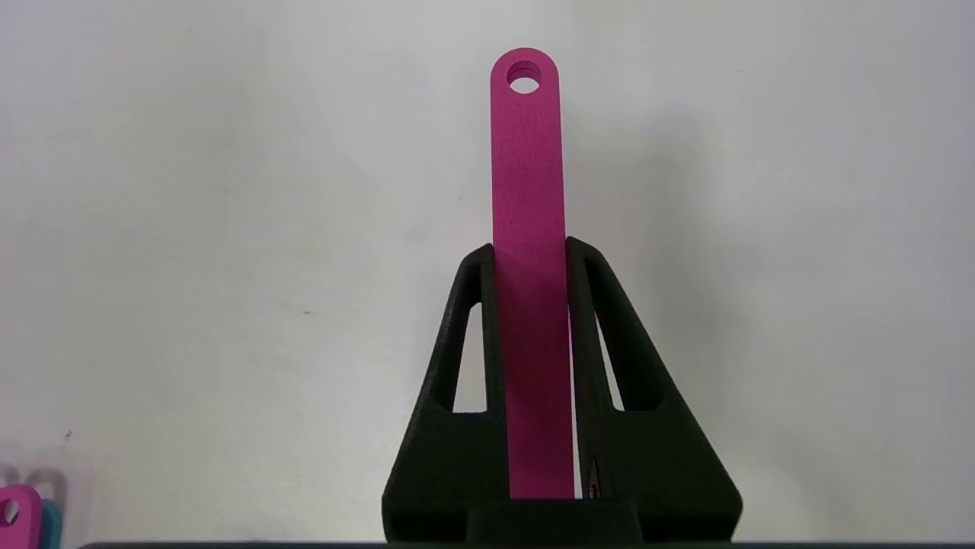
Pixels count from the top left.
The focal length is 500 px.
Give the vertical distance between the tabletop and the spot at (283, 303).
Approximately 0.0 cm
